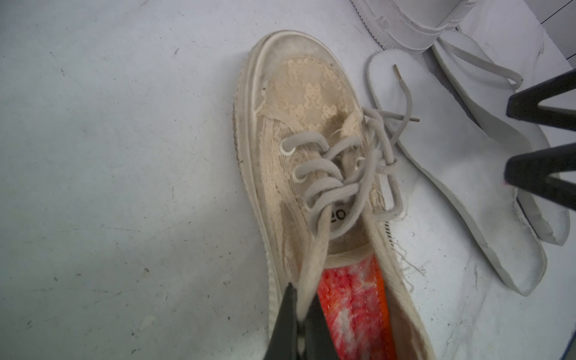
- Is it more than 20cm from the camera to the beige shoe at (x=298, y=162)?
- no
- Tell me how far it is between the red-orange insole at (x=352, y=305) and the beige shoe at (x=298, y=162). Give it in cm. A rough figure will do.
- approx. 7cm
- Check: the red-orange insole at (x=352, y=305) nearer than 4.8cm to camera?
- no
